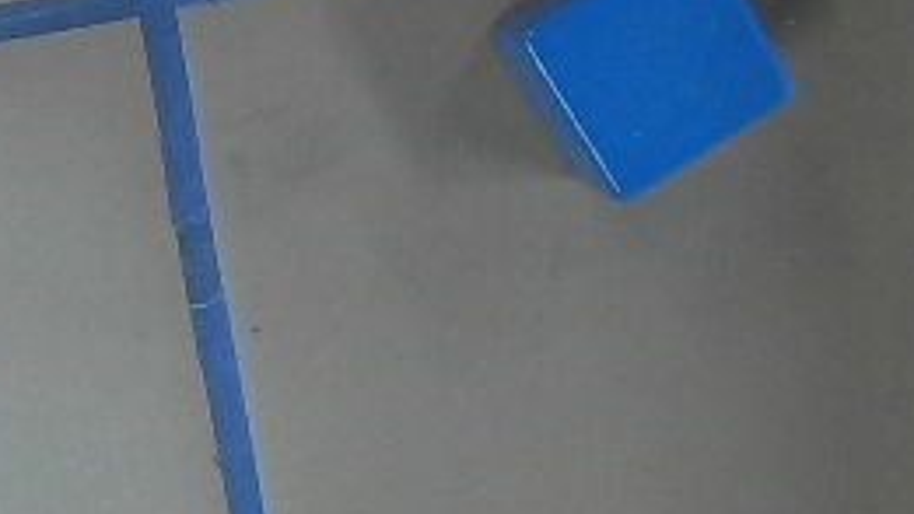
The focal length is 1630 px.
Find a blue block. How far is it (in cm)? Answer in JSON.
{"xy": [642, 61], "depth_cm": 38.8}
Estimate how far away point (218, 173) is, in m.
0.44
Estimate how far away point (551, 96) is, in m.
0.39
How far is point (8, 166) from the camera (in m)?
0.44
